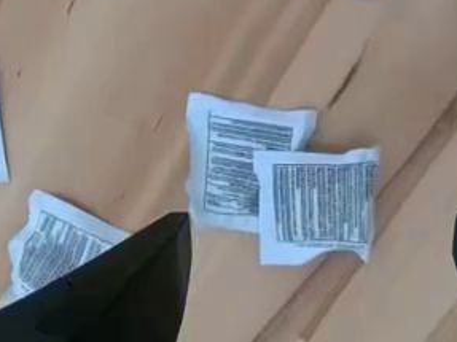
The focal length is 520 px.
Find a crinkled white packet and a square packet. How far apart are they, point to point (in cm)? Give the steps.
Crinkled white packet: at (317, 186), depth ≈ 20.7 cm
Square packet: at (236, 129), depth ≈ 20.8 cm
Gap across the image ≈ 4.0 cm
Depth gap = 20.8 − 20.7 = 0.1 cm
Distance = √(gap across the image² + depth gap²) = √(4.0² + 0.1²) = 4.0 cm
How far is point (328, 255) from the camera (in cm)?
21.9
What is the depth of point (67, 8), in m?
0.202
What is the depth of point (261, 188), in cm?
21.0
